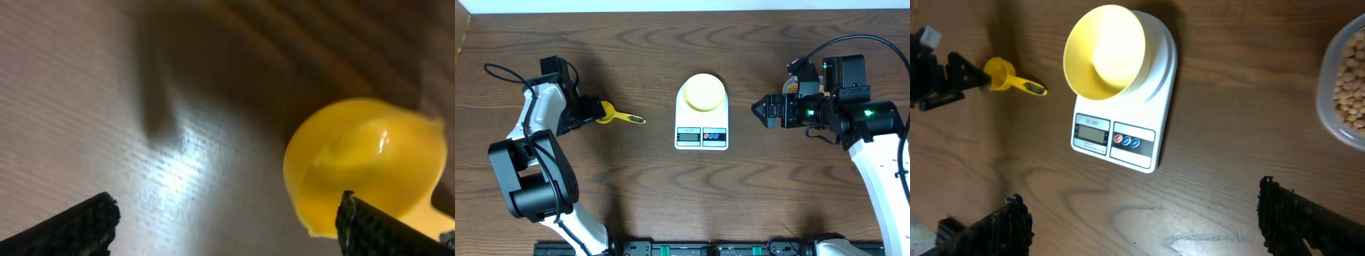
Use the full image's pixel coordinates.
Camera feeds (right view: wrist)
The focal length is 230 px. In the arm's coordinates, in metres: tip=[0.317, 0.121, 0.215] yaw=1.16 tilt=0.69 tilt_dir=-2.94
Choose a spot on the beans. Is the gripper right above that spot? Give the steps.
Beans: pixel (1353, 78)
Where the gripper would land: (1211, 173)
Offset right in the image ≈ 0.126 m
Offset up in the image ≈ 0.086 m
Image right, in the arm's axes = (cos(yaw), sin(yaw)) = (cos(1.16), sin(1.16)) = (0.399, 0.917)
Image up, in the arm's axes = (-sin(yaw), cos(yaw)) = (-0.917, 0.399)
Move = offset right * image right + offset up * image up = 0.126 * (0.399, 0.917) + 0.086 * (-0.917, 0.399) = (-0.029, 0.150) m
Goal = tip + move = (0.317, 0.121) + (-0.029, 0.150) = (0.288, 0.271) m
Distance to move = sqrt((-0.029)^2 + 0.150^2) = 0.153 m
Lined up (within 0.02 m)? 0.153 >= 0.02, so no
